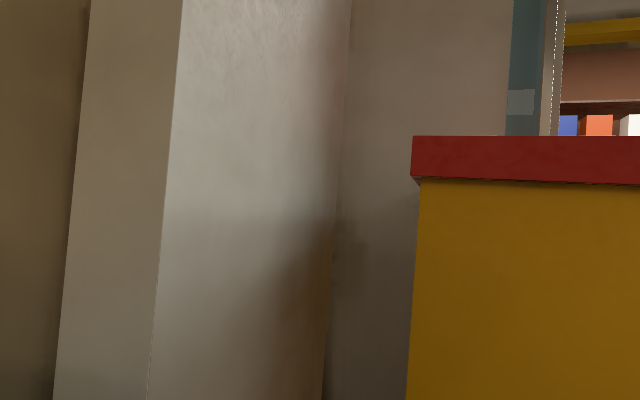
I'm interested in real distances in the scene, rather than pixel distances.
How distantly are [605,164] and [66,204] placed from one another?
1.112 meters

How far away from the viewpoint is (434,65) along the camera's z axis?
1.775 metres

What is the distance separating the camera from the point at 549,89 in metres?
1.494

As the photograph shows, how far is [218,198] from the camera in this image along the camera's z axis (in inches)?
32.44

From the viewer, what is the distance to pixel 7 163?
28.49 inches

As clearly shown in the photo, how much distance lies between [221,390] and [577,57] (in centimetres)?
479.0

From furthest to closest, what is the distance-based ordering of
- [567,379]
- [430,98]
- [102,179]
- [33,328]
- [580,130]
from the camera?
1. [580,130]
2. [430,98]
3. [33,328]
4. [102,179]
5. [567,379]

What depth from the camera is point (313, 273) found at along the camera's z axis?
4.802ft

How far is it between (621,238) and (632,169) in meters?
0.115

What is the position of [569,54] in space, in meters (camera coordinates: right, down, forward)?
(2.783, -1.623, 3.930)

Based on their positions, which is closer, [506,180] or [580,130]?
[506,180]

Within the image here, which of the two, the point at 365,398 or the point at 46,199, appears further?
the point at 365,398

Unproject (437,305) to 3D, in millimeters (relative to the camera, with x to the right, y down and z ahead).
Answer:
(227, 204, 682)

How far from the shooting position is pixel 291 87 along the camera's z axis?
115.3cm

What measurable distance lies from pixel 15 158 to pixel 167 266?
406 millimetres

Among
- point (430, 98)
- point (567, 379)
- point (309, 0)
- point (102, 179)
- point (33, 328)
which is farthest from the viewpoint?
point (430, 98)

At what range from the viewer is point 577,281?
608 millimetres

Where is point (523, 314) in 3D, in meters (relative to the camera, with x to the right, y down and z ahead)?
(0.365, 0.206, 0.632)

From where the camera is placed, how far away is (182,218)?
2.348 feet

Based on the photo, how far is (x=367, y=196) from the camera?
73.07 inches

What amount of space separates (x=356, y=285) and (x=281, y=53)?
1.226 meters

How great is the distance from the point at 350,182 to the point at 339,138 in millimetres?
298

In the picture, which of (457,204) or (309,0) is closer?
(457,204)
